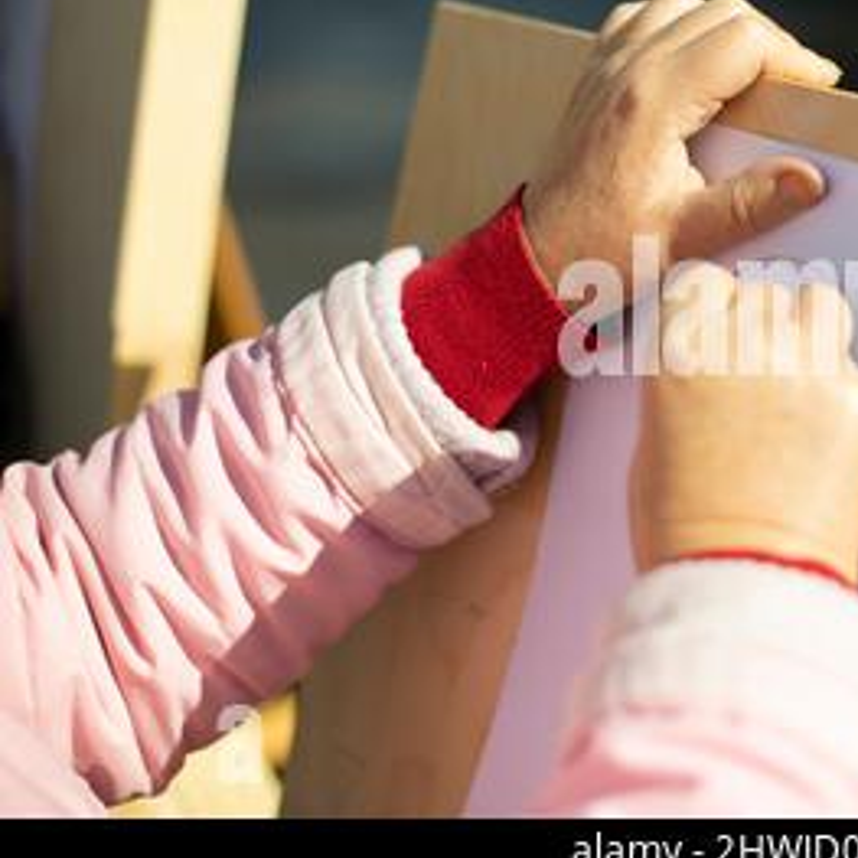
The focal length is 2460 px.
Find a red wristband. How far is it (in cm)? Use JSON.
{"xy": [484, 318], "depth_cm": 92.8}
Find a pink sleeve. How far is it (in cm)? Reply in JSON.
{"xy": [738, 703], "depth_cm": 73.8}
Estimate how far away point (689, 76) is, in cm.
90.1
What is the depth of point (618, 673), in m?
0.76
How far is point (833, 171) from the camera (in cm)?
86.7
